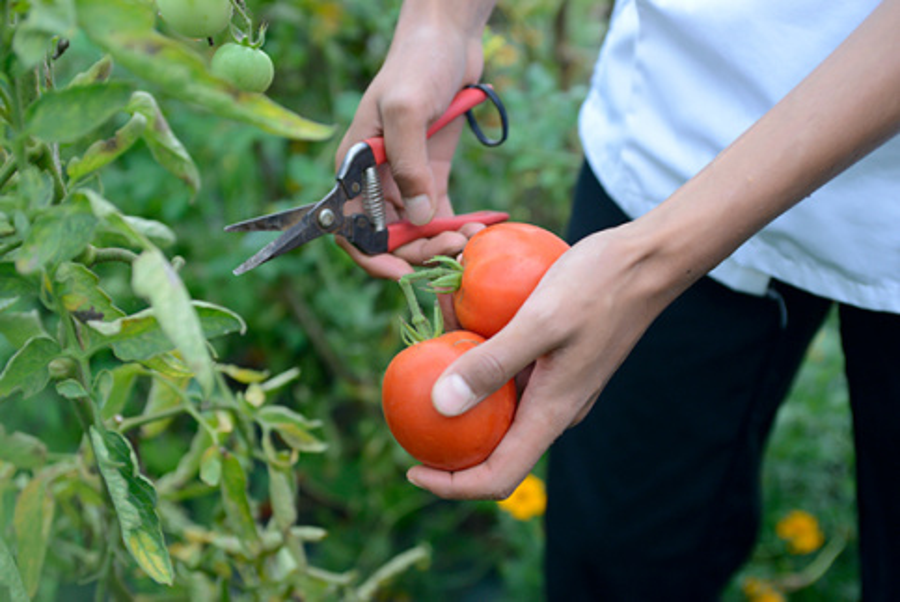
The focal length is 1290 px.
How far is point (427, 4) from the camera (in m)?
0.822
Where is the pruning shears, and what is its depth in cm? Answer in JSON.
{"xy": [371, 196], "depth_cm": 80.4}
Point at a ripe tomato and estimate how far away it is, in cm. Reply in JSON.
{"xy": [433, 424], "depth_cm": 69.1}
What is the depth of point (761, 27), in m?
0.773
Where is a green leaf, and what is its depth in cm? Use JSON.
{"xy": [133, 504], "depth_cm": 61.4}
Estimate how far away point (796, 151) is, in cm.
65.9
